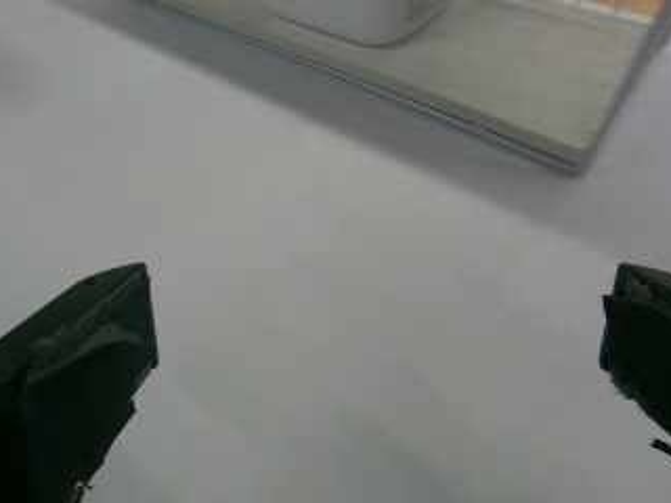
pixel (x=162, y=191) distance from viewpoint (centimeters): 24.2
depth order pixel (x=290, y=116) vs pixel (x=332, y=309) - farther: pixel (x=290, y=116)
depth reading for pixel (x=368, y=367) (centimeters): 17.7
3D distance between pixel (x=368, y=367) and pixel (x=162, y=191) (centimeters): 14.5
